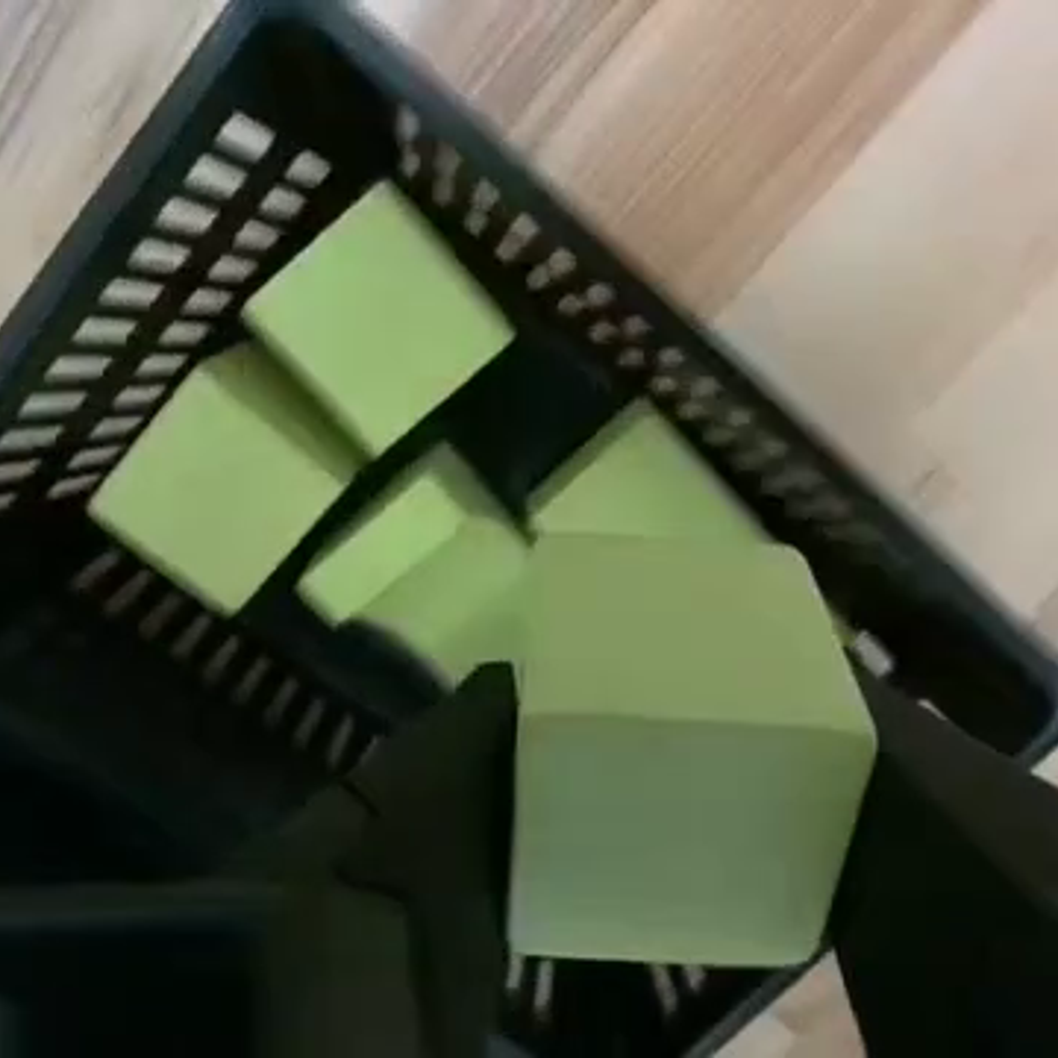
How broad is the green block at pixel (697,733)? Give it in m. About 0.030 m across.
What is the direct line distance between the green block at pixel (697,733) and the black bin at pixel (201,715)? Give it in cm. That's roughly 11.5 cm.
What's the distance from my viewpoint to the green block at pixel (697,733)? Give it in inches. 3.0 in or so.
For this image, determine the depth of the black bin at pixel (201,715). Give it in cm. It's 16.3 cm away.
